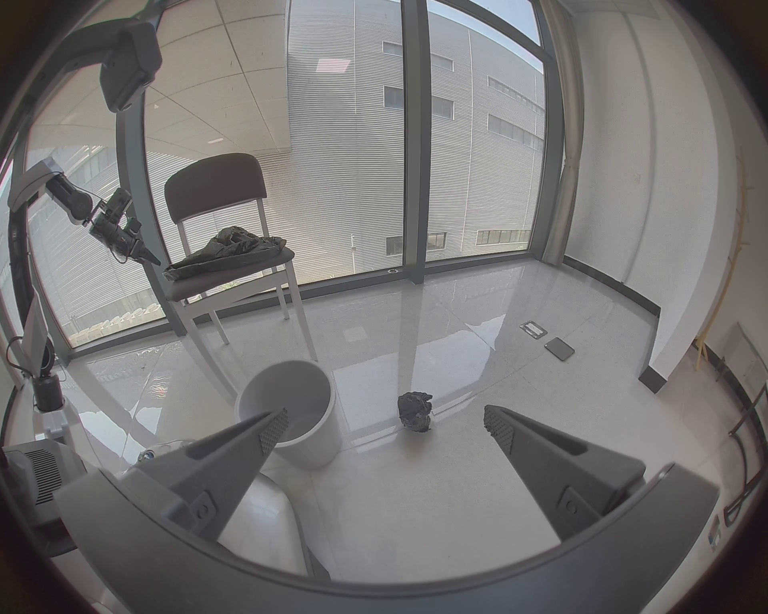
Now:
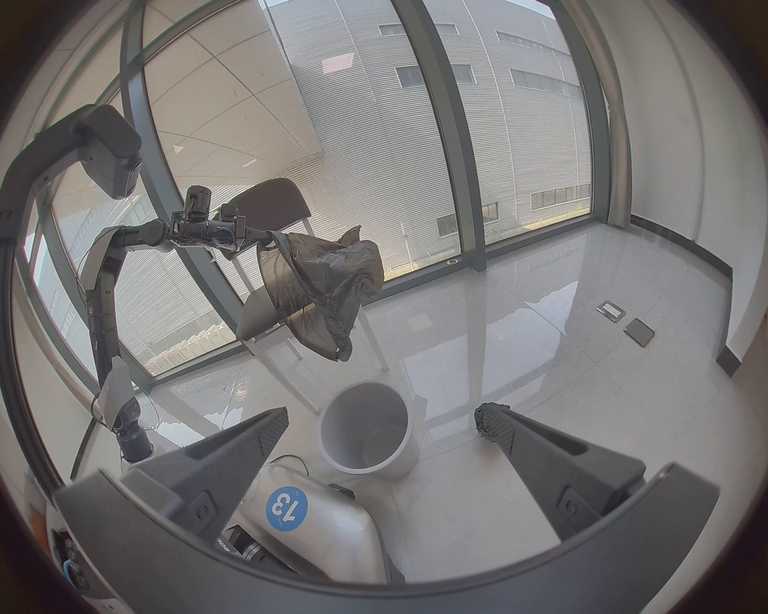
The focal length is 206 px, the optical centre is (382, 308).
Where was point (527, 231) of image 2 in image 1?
[467, 255]
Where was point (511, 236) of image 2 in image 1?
[451, 258]
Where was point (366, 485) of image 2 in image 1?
[285, 475]
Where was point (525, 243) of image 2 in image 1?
[463, 267]
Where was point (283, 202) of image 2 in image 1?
[243, 177]
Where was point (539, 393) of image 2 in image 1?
[463, 392]
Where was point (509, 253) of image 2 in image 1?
[447, 273]
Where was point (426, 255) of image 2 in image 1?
[370, 262]
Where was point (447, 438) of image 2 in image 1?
[371, 430]
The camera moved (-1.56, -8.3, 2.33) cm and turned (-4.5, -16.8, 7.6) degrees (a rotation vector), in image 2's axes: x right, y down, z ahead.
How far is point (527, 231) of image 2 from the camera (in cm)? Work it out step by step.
In image 1: (467, 255)
Lens distortion: too large to triangulate
Depth ≈ 127.0 cm
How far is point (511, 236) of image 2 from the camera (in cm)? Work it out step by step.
In image 1: (451, 258)
Lens distortion: too large to triangulate
Depth ≈ 126.8 cm
